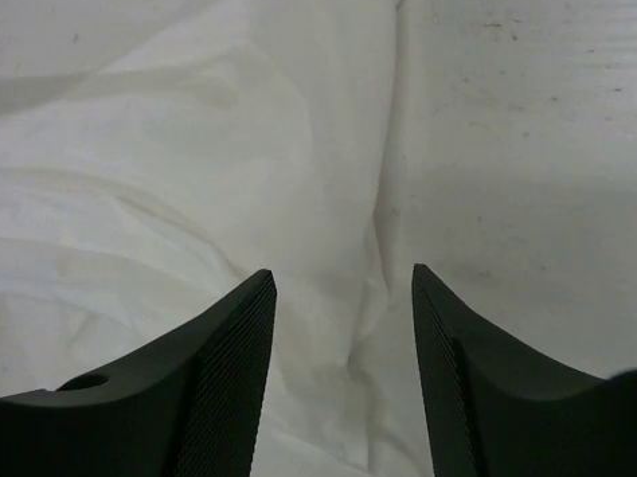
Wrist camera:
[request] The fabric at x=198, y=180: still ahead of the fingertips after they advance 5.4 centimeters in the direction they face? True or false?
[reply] True.
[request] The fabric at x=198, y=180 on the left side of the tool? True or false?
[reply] True.
